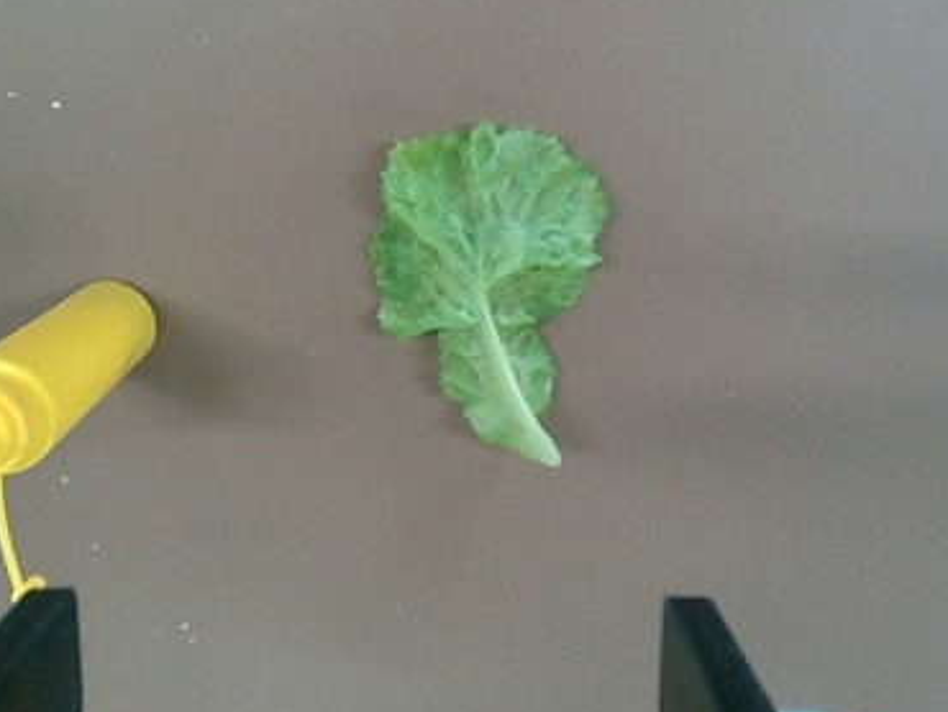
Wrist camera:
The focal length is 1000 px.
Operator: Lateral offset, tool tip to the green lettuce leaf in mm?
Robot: 34 right
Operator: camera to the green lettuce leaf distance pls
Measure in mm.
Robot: 482
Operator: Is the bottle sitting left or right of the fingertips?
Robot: left
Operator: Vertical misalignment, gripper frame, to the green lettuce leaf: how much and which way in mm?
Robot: 32 up
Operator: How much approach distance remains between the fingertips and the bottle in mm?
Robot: 208
